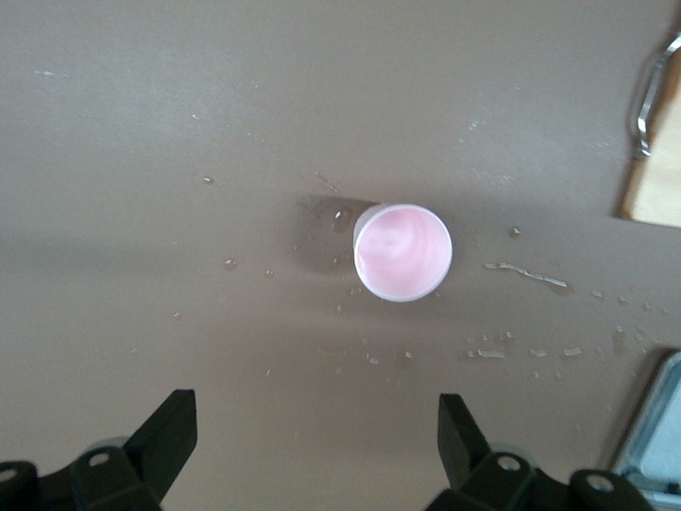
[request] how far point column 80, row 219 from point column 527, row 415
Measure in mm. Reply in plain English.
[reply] The real-world distance between point column 80, row 219 and point column 527, row 415 is approximately 513mm.
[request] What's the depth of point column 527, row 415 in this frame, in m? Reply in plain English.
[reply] The camera sees point column 527, row 415 at a depth of 0.478m.
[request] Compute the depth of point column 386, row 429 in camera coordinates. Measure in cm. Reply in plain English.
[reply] The range from the camera to point column 386, row 429 is 46.3cm.
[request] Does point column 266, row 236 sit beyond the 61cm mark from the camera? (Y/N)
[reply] N
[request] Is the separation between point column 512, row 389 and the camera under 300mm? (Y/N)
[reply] N
